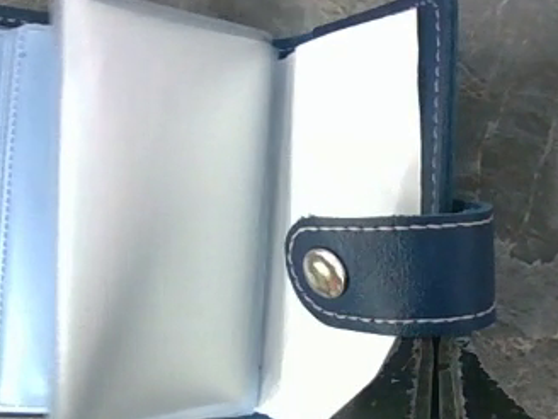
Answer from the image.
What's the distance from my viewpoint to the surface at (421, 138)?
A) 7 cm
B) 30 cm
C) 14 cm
C
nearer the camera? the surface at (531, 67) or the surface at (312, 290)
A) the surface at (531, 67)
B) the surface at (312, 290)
B
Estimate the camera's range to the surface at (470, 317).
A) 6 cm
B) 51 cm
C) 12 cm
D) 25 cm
C
